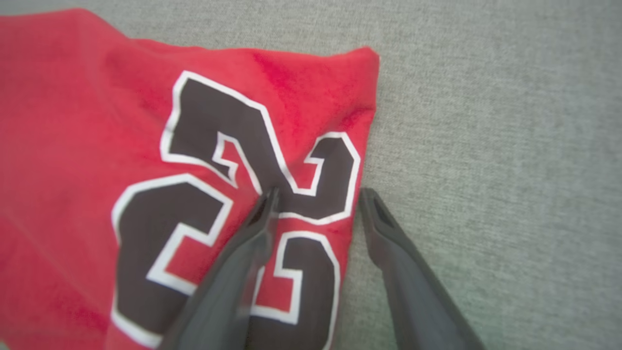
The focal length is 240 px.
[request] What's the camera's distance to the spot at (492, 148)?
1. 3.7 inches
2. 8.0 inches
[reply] 1. 3.7 inches
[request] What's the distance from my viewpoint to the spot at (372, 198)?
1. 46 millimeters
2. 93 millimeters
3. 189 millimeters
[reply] 2. 93 millimeters
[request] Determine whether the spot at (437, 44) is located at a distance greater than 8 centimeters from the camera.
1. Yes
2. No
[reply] 1. Yes
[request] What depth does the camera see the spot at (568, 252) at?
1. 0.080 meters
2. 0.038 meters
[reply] 1. 0.080 meters
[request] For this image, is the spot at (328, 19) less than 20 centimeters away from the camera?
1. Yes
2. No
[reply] 1. Yes
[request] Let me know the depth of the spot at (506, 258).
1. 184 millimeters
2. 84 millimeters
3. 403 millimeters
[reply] 2. 84 millimeters
